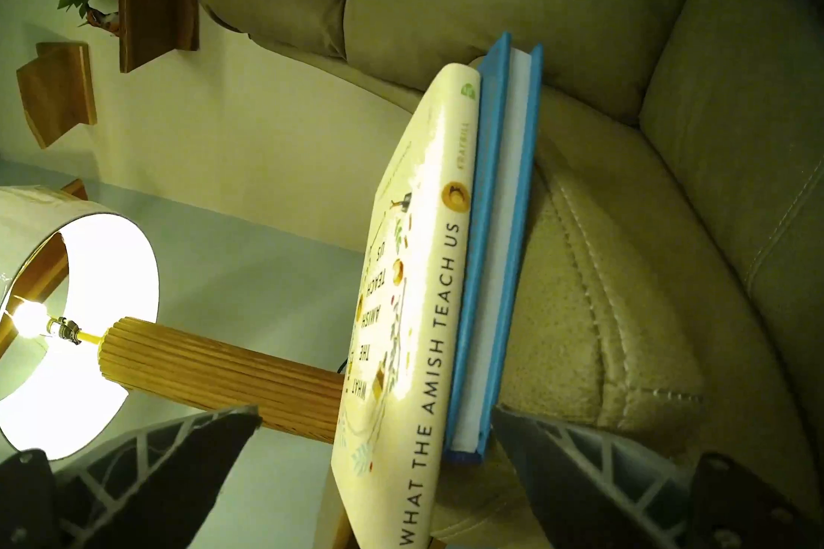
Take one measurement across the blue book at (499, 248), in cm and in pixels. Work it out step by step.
True span ≈ 1.8 cm
Edge pixels: (468, 246), (521, 251)
Span in the image = √((521 − 468)² + (251 − 246)²) = 53 px
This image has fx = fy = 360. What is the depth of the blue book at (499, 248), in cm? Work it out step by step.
Depth = focal length × true span ÷ span in the image = 360 × 1.8 ÷ 53 = 12.2 cm
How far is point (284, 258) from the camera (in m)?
1.316
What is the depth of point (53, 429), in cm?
61.0
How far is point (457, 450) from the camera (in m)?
0.124
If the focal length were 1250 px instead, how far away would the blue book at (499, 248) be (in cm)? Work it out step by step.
Depth = focal length × true span ÷ span in the image = 1250 × 1.8 ÷ 53 = 42.5 cm
